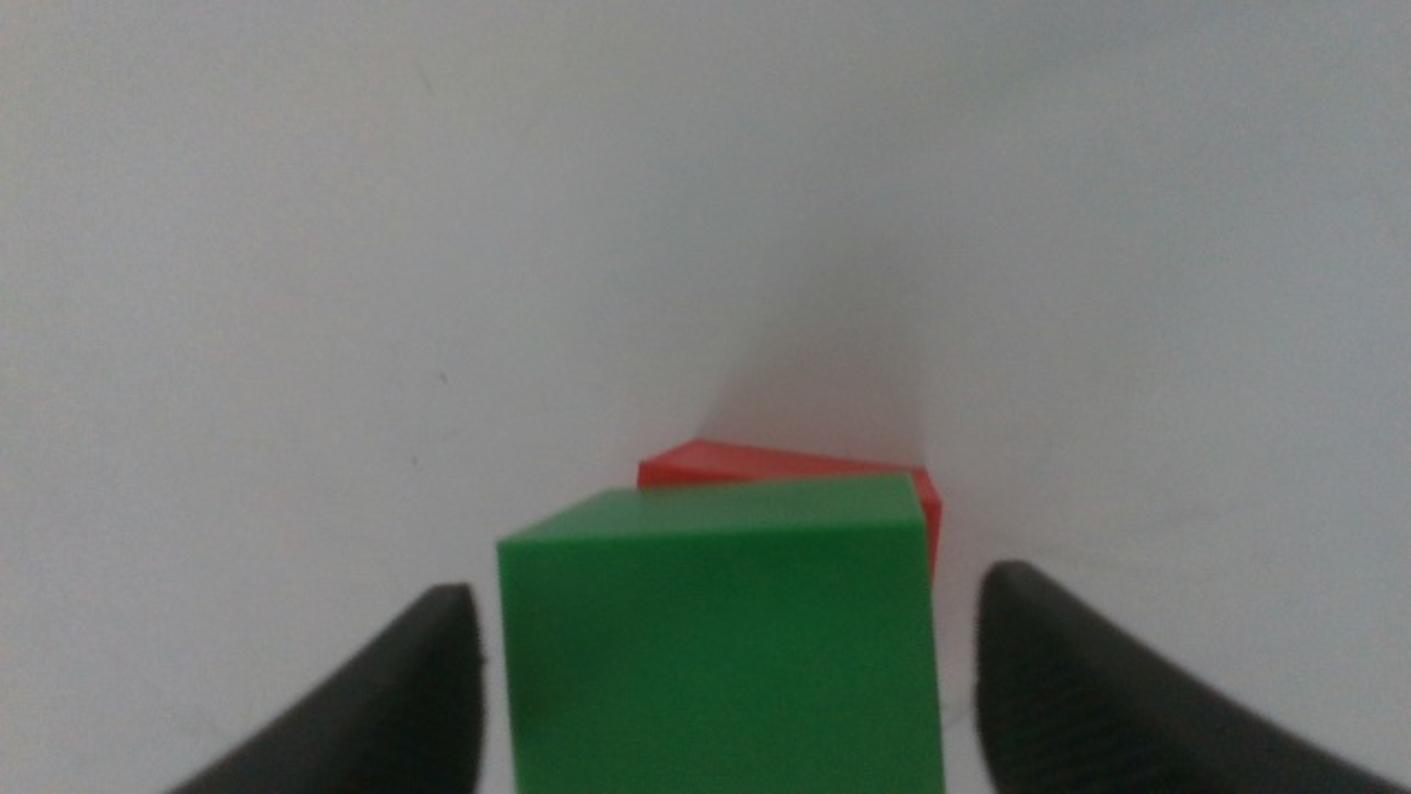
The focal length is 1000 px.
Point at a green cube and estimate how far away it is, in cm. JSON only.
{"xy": [722, 647], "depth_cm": 10.8}
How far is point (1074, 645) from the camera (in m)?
0.094
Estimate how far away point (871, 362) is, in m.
0.203
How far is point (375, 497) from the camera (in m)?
0.218
